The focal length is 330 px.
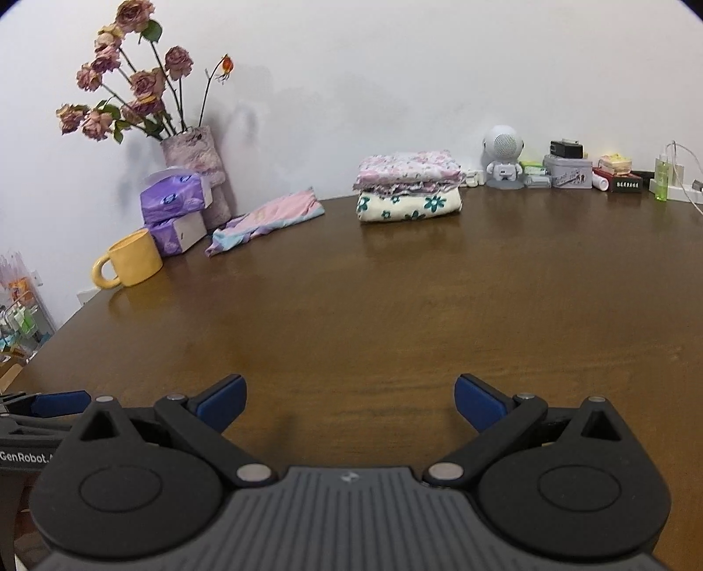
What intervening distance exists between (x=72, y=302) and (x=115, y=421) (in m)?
1.627

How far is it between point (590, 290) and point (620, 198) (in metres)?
0.423

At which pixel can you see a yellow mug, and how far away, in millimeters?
(132, 259), 491 millimeters

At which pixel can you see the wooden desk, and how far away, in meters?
(396,308), 0.306 meters

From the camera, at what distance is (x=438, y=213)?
485 millimetres

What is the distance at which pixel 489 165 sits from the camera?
614mm

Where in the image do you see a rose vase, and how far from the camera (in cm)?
(192, 149), 60.6 cm

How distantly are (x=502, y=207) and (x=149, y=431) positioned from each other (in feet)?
1.840

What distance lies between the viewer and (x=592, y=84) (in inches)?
18.91

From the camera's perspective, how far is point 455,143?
637 mm

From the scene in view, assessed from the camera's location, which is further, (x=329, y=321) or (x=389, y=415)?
(x=329, y=321)

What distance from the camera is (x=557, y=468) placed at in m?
0.050

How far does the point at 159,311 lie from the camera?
39.4 cm

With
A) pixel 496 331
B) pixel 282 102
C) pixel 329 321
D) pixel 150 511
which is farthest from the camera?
pixel 282 102

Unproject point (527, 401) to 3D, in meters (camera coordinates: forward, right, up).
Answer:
(0.083, 0.052, -0.030)

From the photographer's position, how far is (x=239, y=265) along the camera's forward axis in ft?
1.565

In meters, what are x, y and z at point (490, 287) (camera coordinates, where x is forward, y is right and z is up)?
(0.306, 0.137, 0.009)

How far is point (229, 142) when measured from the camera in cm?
69.8

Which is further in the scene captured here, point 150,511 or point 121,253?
point 121,253

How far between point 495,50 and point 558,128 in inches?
8.86
